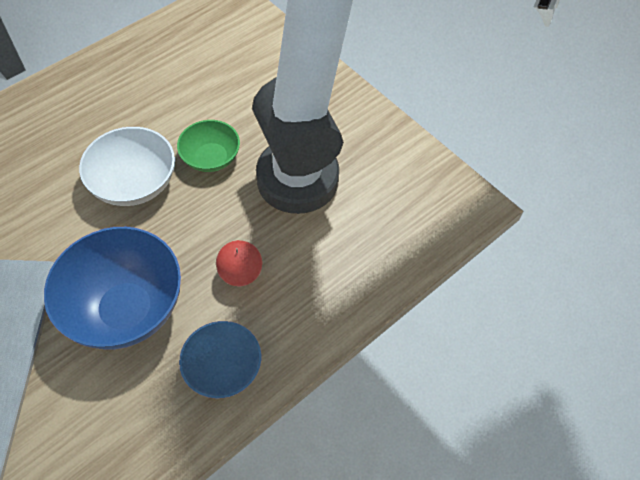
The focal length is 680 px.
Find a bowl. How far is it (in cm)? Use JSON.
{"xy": [113, 288], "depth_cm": 94.8}
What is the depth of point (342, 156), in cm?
108.2
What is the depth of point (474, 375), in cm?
171.1
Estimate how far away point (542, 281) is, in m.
1.85
